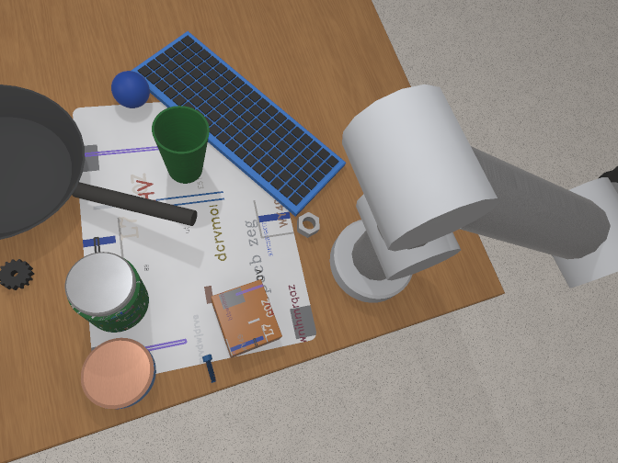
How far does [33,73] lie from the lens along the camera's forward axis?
743 millimetres

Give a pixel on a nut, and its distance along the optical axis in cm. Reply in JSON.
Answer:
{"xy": [310, 219], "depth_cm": 73.3}

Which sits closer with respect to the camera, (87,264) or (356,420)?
(87,264)

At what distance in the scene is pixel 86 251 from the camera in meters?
0.66

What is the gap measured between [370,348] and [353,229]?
2.473ft

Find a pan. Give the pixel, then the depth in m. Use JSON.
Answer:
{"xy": [0, 166], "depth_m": 0.677}

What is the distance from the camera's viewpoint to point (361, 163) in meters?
0.38

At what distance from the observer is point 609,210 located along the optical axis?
529 mm

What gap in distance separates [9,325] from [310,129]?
0.53m

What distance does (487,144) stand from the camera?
5.662 ft

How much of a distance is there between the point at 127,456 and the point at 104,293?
32.36 inches

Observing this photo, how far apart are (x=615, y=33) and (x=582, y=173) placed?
0.82 meters

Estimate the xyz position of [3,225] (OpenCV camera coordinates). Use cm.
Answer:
(-41.8, -0.8, 64.9)

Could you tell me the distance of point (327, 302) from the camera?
0.70 meters

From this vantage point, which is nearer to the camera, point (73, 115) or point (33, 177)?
point (33, 177)

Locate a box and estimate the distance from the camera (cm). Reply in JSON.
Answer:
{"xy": [246, 318], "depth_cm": 64.1}

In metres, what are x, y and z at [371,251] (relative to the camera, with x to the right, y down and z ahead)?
(0.084, 0.026, 0.621)

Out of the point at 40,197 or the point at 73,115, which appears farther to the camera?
the point at 73,115

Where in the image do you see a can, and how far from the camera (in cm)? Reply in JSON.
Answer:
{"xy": [118, 373], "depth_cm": 58.2}

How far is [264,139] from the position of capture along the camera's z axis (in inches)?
30.05

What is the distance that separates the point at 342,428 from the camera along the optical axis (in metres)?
1.28
